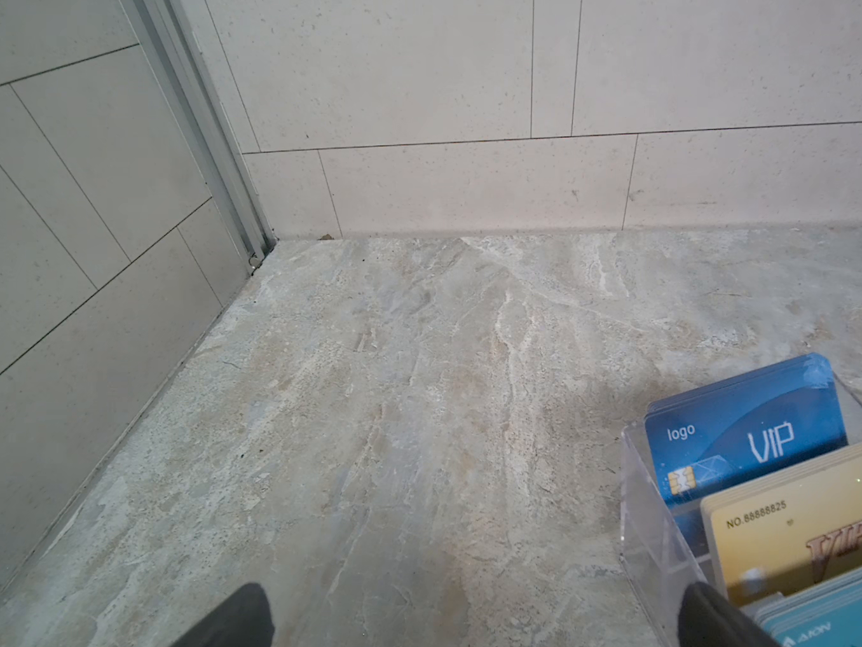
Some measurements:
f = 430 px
If the gold card located at (814, 520) slid sideways at a constant speed, which way, right or left, would get it out of the photo later?

left

Relative to the gold card located at (814, 520), is a leftward gripper move in the camera view a move toward or away from it?

away from

Could a small rightward step, from the camera's view, help line the gripper up with the blue credit card located at (750, 424)?

yes

